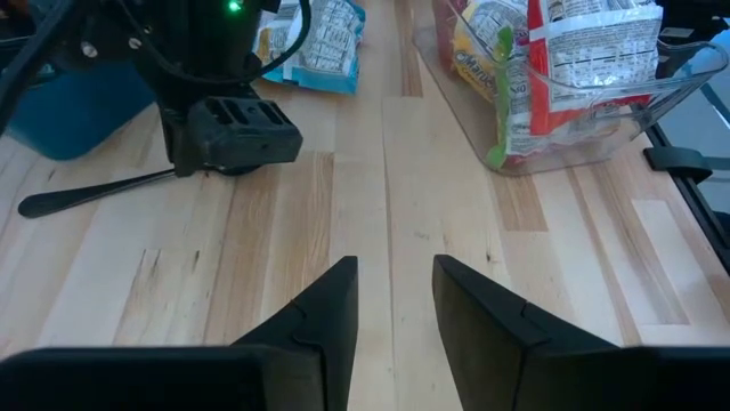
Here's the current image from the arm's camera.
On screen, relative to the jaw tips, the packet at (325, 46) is higher.
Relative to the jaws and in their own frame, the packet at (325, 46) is 0.051 metres to the left, 0.081 metres up and 0.284 metres forward.
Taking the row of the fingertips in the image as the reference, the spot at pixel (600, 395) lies below it.
